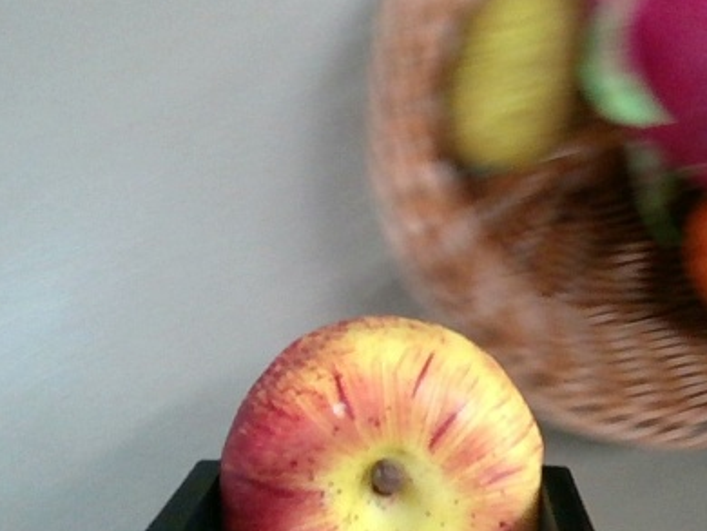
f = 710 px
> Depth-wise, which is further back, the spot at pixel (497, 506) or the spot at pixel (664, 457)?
spot at pixel (664, 457)
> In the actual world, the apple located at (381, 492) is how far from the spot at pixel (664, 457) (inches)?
9.1
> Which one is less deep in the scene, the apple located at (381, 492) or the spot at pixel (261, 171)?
apple located at (381, 492)
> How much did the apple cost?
Can't tell from the photo.
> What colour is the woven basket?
The woven basket is reddish-brown.
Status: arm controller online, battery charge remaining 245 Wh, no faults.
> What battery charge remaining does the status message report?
245 Wh
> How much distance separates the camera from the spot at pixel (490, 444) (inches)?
5.3
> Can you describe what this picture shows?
A red and yellow apple sits between dark gripper fingers, with a blurry woven basket holding colourful items on a pale grey surface behind it.
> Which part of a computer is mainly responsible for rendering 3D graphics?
The GPU (graphics processing unit)
